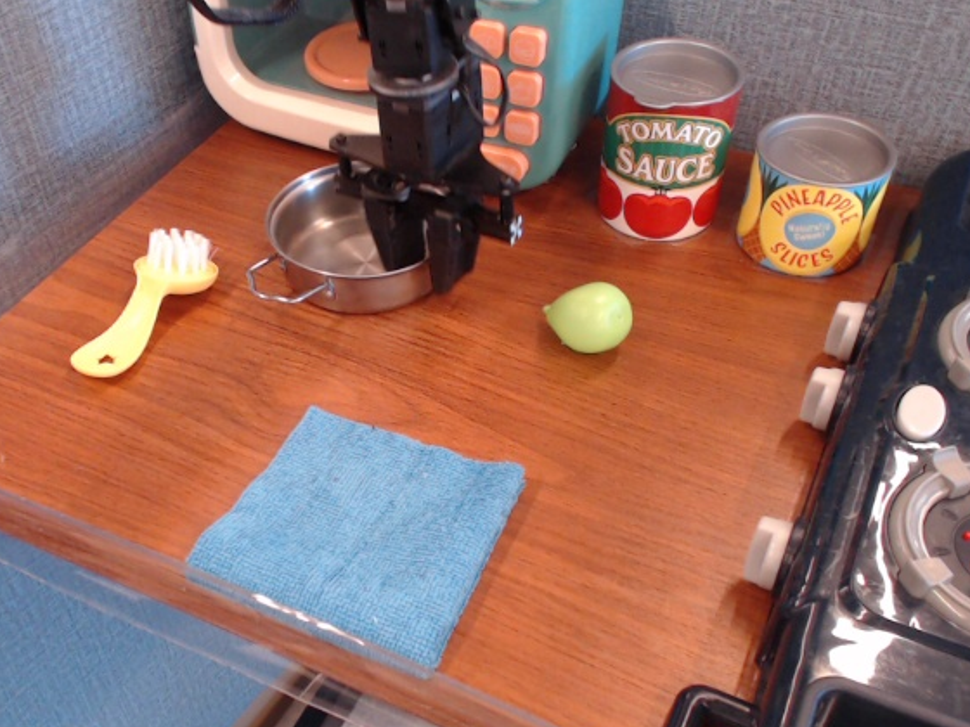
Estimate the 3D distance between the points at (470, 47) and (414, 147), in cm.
5.1
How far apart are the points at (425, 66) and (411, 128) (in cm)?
3.0
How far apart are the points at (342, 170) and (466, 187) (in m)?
0.078
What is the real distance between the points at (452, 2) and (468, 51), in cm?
4.5
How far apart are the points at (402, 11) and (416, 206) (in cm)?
9.8
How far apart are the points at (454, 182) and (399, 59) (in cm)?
5.9
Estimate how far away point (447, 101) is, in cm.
46.1
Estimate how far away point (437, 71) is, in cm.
44.2
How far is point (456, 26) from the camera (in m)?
0.432
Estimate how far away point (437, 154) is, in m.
0.470
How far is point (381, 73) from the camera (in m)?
0.448
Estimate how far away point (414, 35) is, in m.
0.432
